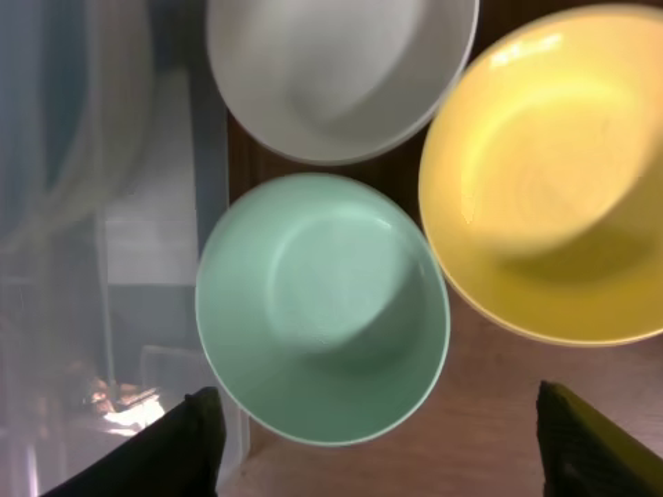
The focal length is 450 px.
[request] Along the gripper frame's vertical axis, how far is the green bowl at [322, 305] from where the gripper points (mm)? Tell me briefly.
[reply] Shift 59 mm down.
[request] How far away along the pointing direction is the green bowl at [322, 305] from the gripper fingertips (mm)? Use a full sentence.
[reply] In the pointing direction, the distance still to close between the jaws and the green bowl at [322, 305] is 137 mm.
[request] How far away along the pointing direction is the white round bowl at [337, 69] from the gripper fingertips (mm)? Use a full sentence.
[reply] In the pointing direction, the distance still to close between the jaws and the white round bowl at [337, 69] is 179 mm.
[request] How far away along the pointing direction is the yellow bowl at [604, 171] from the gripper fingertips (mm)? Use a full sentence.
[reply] In the pointing direction, the distance still to close between the jaws and the yellow bowl at [604, 171] is 126 mm.
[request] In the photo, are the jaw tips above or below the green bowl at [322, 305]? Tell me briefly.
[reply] In the photo, the jaw tips are below the green bowl at [322, 305].
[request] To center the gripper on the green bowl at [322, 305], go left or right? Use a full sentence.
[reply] To center on the green bowl at [322, 305], the arm must translate left.
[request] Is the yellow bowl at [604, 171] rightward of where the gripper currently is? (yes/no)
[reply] yes
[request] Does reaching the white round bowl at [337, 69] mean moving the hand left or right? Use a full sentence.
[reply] The side of the gripper that the white round bowl at [337, 69] is on is the left.
